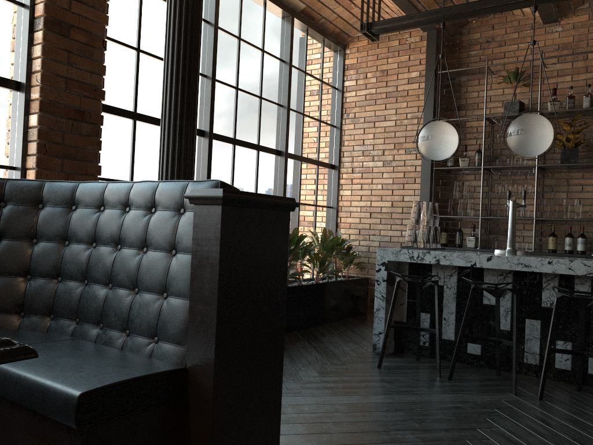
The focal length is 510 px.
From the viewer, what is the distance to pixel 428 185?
611 centimetres

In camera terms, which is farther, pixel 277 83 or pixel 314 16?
pixel 314 16

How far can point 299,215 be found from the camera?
6.16 meters

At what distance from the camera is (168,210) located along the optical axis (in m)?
2.14

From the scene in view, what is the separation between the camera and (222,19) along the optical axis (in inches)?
196

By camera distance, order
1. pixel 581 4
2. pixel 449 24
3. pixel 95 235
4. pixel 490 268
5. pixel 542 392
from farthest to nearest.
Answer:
pixel 449 24, pixel 581 4, pixel 490 268, pixel 542 392, pixel 95 235

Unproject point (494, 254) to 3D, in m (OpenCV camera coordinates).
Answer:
(1.53, 0.25, 3.95)

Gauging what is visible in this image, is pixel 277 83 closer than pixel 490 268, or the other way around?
pixel 490 268

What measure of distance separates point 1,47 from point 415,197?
4.50m

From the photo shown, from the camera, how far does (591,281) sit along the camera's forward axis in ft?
12.0

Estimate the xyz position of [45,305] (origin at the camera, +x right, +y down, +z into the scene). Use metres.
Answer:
(-1.16, 0.38, 2.38)

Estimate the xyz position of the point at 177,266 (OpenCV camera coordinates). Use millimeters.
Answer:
(-470, 173, 2029)

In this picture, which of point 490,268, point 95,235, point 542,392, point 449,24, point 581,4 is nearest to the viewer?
point 95,235

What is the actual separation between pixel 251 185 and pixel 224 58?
1294 mm

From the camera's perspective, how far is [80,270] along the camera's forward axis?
2.35 metres

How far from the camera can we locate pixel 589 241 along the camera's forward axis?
552cm

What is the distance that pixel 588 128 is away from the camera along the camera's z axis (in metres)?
5.56

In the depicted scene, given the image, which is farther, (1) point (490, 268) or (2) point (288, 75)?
(2) point (288, 75)

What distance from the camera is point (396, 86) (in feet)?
21.0

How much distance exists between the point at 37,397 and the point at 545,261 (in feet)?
10.7

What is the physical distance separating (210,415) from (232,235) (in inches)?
25.3

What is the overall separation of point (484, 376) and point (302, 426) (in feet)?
5.81

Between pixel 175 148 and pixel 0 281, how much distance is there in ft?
3.52
